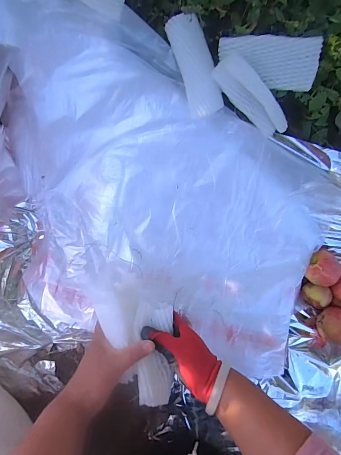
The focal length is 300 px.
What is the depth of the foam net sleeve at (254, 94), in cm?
48.4
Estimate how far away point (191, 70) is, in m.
0.465
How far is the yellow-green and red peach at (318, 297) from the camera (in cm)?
64.0
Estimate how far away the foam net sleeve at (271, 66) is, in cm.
45.8
